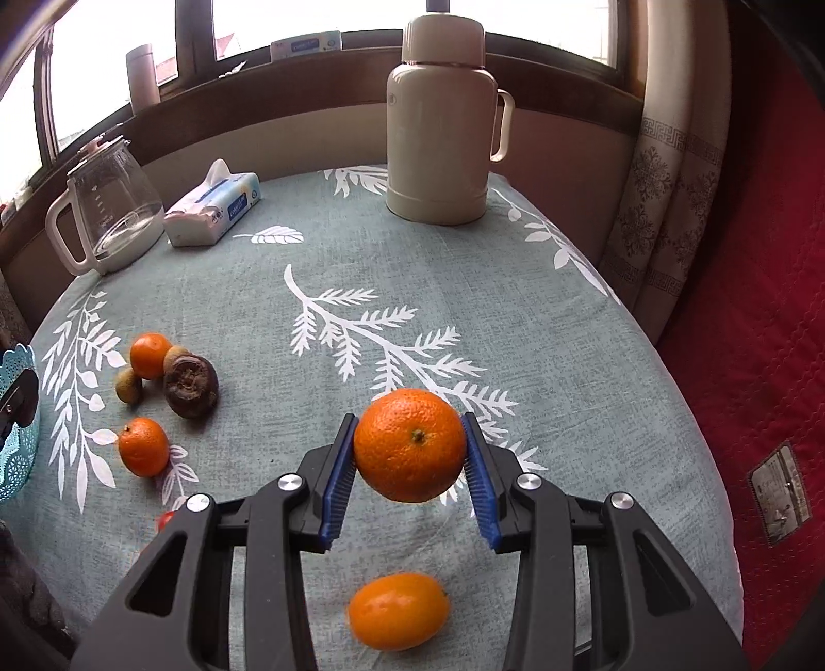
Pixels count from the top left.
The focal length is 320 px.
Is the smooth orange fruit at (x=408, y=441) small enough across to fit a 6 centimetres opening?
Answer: yes
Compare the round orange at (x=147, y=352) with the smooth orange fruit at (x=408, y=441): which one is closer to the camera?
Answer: smooth orange fruit
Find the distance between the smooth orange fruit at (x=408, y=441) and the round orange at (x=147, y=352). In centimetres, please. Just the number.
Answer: 22.1
